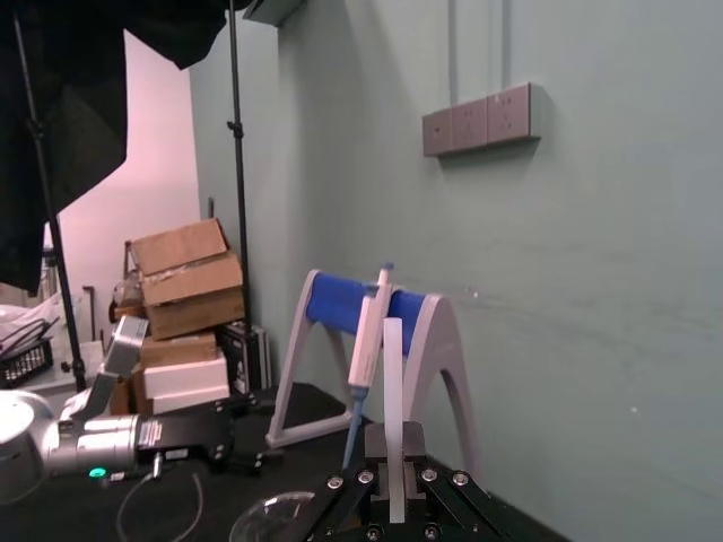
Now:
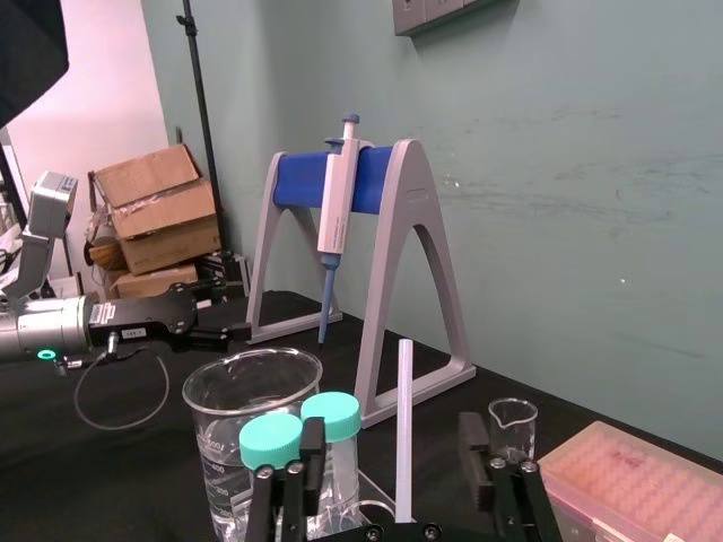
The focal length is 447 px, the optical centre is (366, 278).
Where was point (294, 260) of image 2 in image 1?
[312, 338]
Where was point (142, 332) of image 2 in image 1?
[184, 453]
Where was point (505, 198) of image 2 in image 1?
[521, 314]
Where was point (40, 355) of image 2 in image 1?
[91, 473]
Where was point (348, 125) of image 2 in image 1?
[383, 271]
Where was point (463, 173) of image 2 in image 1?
[482, 285]
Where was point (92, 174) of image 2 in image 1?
[128, 243]
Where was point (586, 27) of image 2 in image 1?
[598, 177]
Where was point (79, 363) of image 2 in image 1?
[121, 475]
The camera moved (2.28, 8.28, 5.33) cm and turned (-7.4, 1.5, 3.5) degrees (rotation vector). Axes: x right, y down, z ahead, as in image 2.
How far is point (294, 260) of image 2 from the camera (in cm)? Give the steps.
Match in image 1: (312, 338)
Lens distortion: small
With the camera's turn undone = (312, 338) rotated by (7.4, -1.5, -3.5) degrees = (303, 284)
Parallax in y = 284 - 260 = 24 px
Pixels from centre = 284 - 278 = 6 px
Depth = (focal length * move down - pixels from centre * move ahead) / parallax = (447 * 8.28 - 6 * 5.33) / 24 = (3701.16 - 31.98) / 24 = 3669.18 / 24 = 152.9 cm
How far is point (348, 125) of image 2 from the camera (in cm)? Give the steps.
Match in image 1: (383, 271)
Lens distortion: small
With the camera's turn undone = (383, 271) rotated by (7.4, -1.5, -3.5) degrees = (369, 212)
Parallax in y = 212 - 125 = 87 px
Pixels from centre = 212 - 278 = -66 px
Depth = (focal length * move down - pixels from centre * move ahead) / parallax = (447 * 8.28 - (-66) * 5.33) / 87 = (3701.16 - (-351.78)) / 87 = 4052.94 / 87 = 46.6 cm
